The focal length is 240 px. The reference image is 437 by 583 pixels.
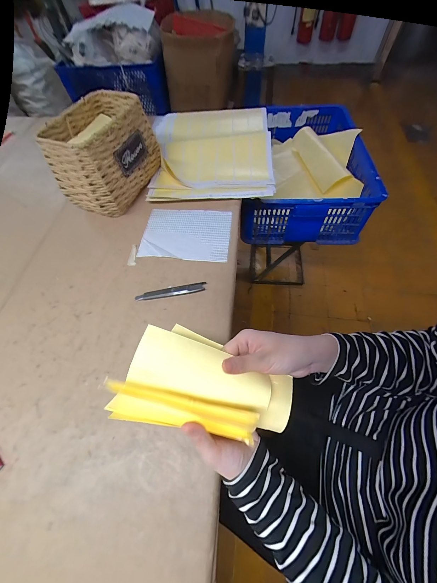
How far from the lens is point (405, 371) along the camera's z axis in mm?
323

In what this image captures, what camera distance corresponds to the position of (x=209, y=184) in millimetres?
611

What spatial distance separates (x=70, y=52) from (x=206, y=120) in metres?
1.54

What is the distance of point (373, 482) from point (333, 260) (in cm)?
132.9

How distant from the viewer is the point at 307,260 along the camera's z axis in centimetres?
145.7

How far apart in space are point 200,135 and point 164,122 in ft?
0.51

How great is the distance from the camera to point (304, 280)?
4.610ft

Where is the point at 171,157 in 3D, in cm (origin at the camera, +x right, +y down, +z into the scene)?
(-13.4, -38.7, 68.3)

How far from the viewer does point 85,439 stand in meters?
0.35

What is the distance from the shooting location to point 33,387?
39.5 cm

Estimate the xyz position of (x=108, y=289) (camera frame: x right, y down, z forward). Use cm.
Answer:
(-22.6, -0.5, 48.5)

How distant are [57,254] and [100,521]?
0.49 metres

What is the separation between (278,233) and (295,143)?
1.469 feet

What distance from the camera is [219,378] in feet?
0.88

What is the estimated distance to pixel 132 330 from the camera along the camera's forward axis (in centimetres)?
44.6

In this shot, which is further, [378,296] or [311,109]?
[378,296]

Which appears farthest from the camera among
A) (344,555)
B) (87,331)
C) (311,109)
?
(311,109)

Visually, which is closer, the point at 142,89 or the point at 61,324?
the point at 61,324

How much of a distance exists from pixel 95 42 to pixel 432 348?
2.18 meters

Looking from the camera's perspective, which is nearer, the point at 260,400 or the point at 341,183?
the point at 260,400

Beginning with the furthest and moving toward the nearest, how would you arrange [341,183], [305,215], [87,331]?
[341,183] > [305,215] > [87,331]

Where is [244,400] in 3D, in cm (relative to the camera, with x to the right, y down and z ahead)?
(2.9, 12.2, 26.4)

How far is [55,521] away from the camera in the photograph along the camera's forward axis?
1.033 ft
